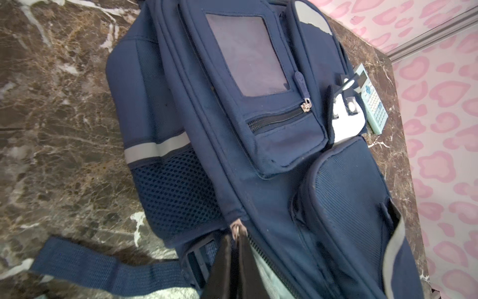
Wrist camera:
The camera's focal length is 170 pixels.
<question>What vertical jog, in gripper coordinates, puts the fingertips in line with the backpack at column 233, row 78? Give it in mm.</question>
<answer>It's 74 mm up in the gripper's frame.</answer>
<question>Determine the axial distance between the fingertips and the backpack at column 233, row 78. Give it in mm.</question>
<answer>It's 86 mm.</answer>
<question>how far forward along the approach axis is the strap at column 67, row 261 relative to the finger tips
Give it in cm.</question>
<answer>2.3 cm forward.</answer>
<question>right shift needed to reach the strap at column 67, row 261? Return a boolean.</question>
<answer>false</answer>
